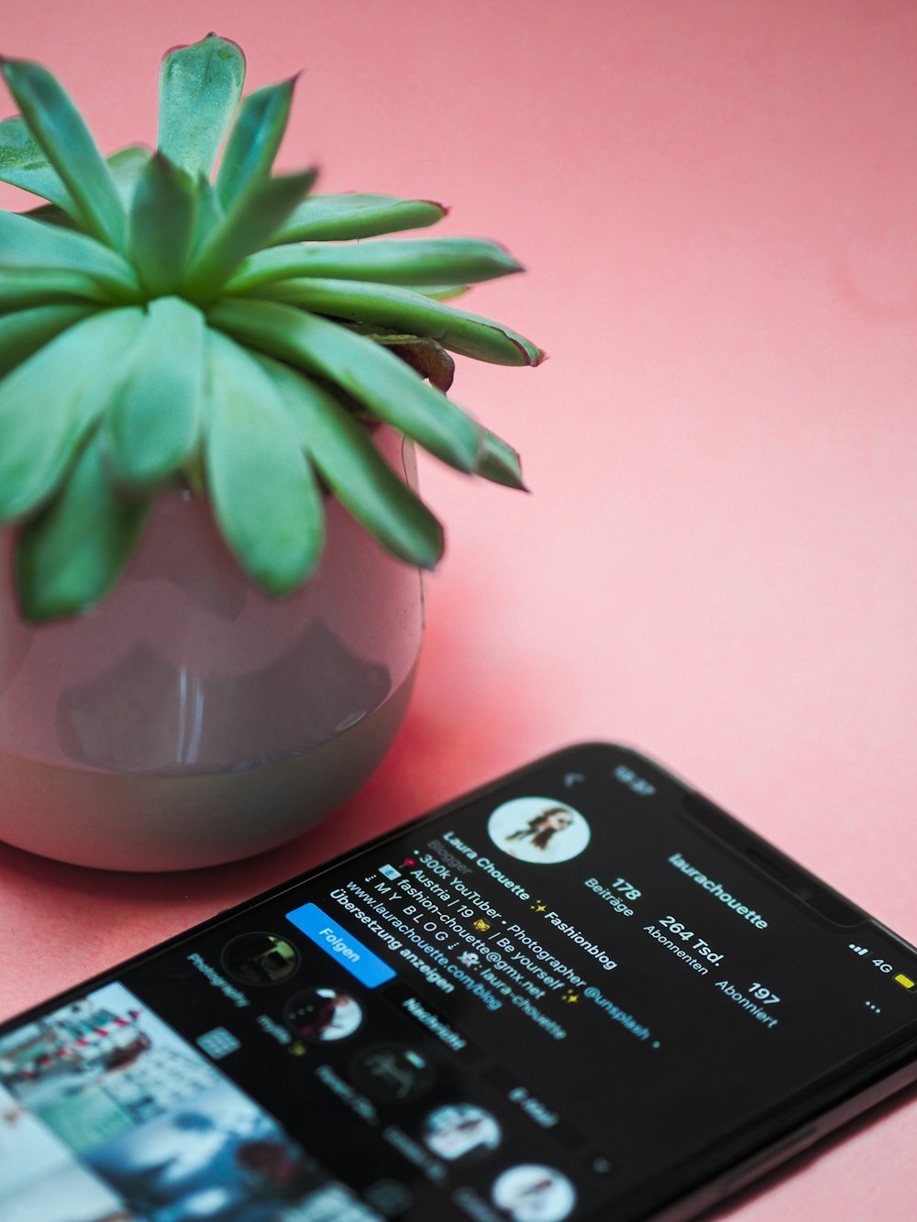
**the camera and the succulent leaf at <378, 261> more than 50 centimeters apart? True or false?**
False.

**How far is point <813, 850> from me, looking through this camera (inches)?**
The camera is 15.1 inches from point <813, 850>.

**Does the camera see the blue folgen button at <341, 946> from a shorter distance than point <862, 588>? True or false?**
True.

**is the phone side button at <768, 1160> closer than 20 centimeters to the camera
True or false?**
False.

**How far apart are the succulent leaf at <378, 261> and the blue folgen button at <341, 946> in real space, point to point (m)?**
Roughly 0.095 meters in a straight line.

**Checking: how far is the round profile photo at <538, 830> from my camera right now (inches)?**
14.3 inches, roughly.

